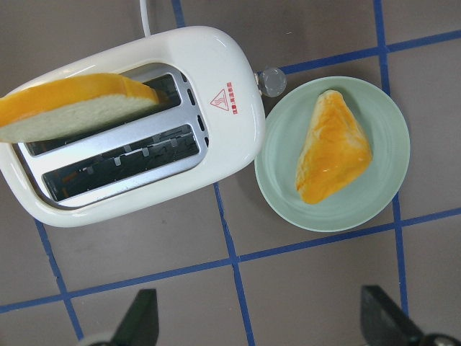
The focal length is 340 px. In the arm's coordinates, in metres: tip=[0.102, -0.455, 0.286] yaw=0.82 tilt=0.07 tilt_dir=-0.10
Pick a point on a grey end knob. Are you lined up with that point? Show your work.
Grey end knob: at (274, 81)
Going straight down, the gripper lands at: (231, 180)
Error right in the image ≈ 0.032 m
Error up in the image ≈ 0.112 m
Image right, in the arm's axes = (cos(yaw), sin(yaw)) = (cos(0.82), sin(0.82)) = (0.682, 0.731)
Image up, in the arm's axes = (-sin(yaw), cos(yaw)) = (-0.731, 0.682)
Move = error right * image right + error up * image up = 0.032 * (0.682, 0.731) + 0.112 * (-0.731, 0.682) = (-0.060, 0.100) m
Goal = tip + move = (0.102, -0.455) + (-0.060, 0.100) = (0.042, -0.355) m
Length of the move = sqrt((-0.060)^2 + 0.100^2) = 0.117 m
Lined up (within 0.02 m)? 0.117 >= 0.02, so no
